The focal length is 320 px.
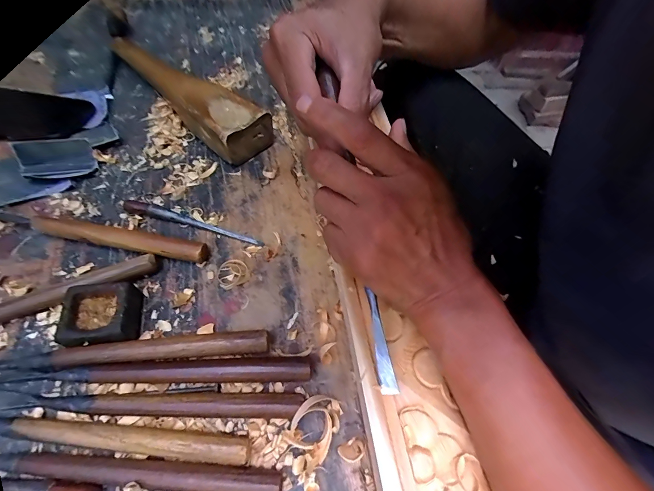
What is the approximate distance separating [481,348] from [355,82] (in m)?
0.200

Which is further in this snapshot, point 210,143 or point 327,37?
point 210,143

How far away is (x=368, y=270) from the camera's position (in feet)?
0.665

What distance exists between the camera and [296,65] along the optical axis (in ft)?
0.702

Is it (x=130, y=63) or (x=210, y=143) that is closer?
(x=210, y=143)

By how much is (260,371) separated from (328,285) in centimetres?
9.6

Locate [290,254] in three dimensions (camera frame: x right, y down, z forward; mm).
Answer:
(-36, 9, 312)

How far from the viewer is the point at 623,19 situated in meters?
0.227

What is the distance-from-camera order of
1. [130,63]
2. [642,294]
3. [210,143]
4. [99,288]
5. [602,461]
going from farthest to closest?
[130,63], [210,143], [99,288], [642,294], [602,461]

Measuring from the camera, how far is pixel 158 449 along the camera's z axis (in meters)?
0.214

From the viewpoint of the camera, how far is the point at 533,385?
0.190 meters

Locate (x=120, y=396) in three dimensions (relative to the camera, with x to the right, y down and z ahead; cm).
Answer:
(-15.2, 11.1, 23.3)

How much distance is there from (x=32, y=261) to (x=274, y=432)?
269mm

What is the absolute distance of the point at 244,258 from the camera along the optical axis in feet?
1.002

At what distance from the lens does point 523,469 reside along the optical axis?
17.2cm

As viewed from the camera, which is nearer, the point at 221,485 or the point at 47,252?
the point at 221,485

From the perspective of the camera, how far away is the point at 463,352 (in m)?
0.209

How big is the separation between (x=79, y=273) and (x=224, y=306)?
0.138 m

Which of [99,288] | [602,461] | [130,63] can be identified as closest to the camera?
[602,461]

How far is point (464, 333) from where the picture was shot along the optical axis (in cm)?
21.2

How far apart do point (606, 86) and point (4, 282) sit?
20.26 inches

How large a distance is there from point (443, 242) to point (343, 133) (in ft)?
0.314

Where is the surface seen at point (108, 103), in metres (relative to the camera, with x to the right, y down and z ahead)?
(-0.281, -0.183, 0.408)
